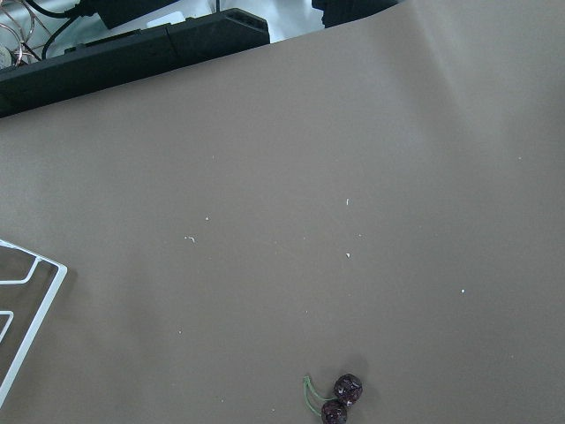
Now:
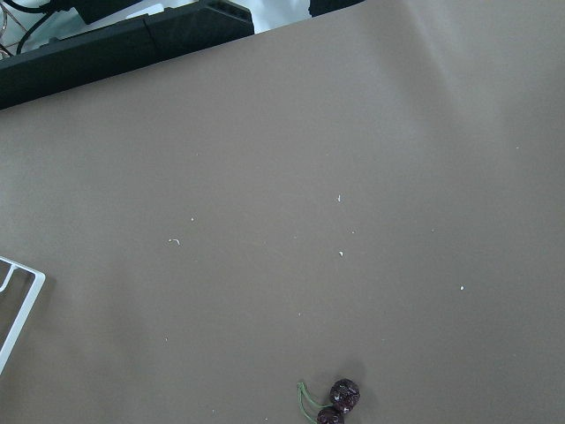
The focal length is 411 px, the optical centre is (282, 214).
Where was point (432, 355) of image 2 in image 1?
[432, 354]
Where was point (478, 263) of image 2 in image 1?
[479, 268]
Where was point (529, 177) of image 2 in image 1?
[530, 187]
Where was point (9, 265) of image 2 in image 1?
[34, 257]
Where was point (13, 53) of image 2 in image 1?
[39, 55]
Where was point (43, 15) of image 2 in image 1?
[67, 20]
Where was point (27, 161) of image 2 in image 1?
[52, 159]
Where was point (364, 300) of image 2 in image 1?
[368, 300]
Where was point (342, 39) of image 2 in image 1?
[354, 50]
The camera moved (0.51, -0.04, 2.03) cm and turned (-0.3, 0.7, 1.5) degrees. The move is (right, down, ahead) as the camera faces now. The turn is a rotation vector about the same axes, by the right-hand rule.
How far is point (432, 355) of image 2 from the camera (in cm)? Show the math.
Match in image 1: (432, 354)
Lens distortion: small
Without the rotation = (432, 354) rotated by (0.3, -0.7, -1.5) degrees = (430, 347)
Shift in y = 347 - 355 = -8 px, too small to triangulate
Depth by eye: about 37.3 cm
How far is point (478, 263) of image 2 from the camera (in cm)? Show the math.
Match in image 1: (479, 268)
Lens distortion: small
Without the rotation = (479, 268) rotated by (0.3, -0.7, -1.5) degrees = (474, 260)
Shift in x = 474 - 478 = -4 px, too small to triangulate
Depth by eye: about 39.1 cm
